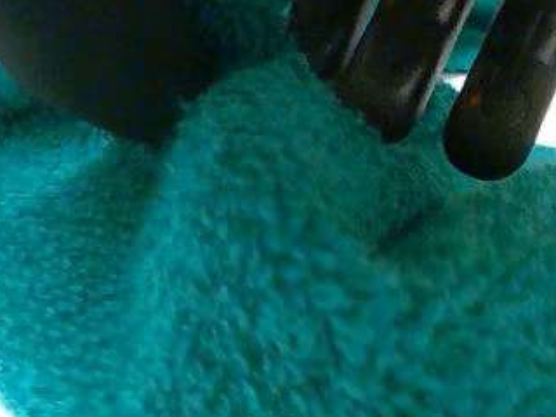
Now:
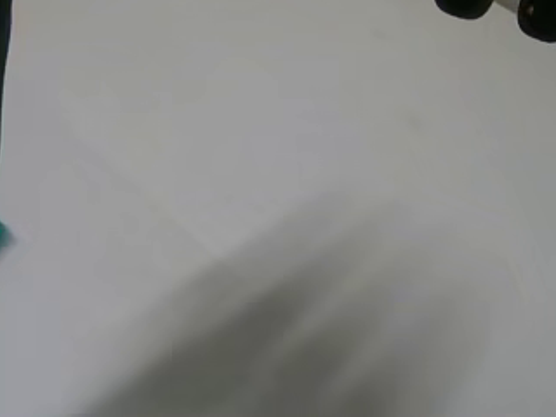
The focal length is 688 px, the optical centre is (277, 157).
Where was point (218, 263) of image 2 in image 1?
out of view
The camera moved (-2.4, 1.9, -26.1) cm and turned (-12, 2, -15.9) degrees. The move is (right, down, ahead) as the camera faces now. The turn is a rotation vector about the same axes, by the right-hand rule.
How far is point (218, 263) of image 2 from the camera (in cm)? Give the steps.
Match in image 1: out of view, so can't triangulate
Depth by eye ≈ 39.2 cm
